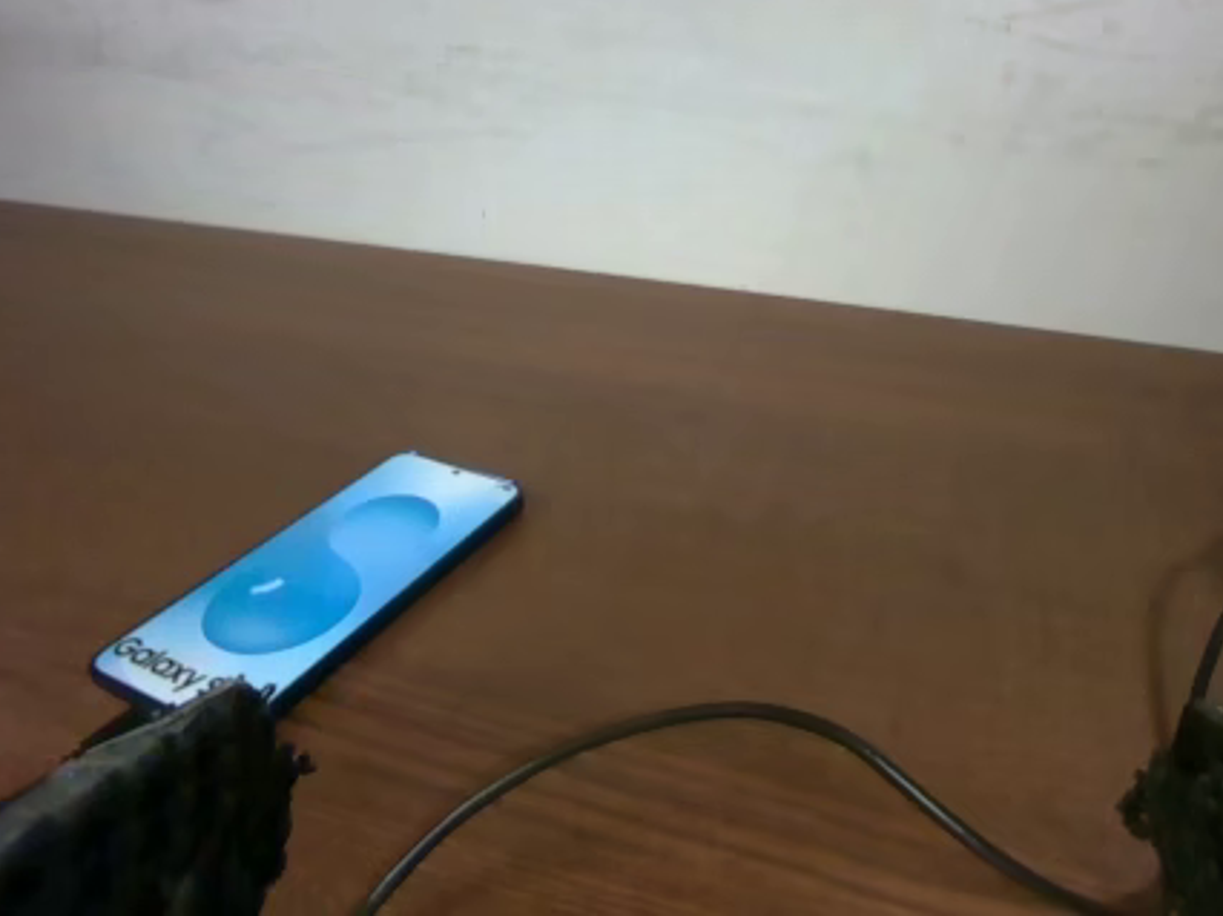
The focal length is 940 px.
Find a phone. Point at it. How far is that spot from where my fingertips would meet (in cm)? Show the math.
Where the fingertips would meet: at (724, 738), depth: about 9.5 cm
Phone: at (285, 613), depth: about 34.2 cm
Forward = object depth - fingertip depth = 34.2 - 9.5 = 24.7 cm
Right of the fingertips: about -16.2 cm
Down from the fingertips: about 4.5 cm
Total distance = sqrt(forward^2 + right^2 + down^2) = sqrt(24.7^2 + (-16.2)^2 + 4.5^2) = 29.9 cm
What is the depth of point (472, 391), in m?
0.511
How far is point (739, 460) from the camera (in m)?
0.457
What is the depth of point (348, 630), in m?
0.336
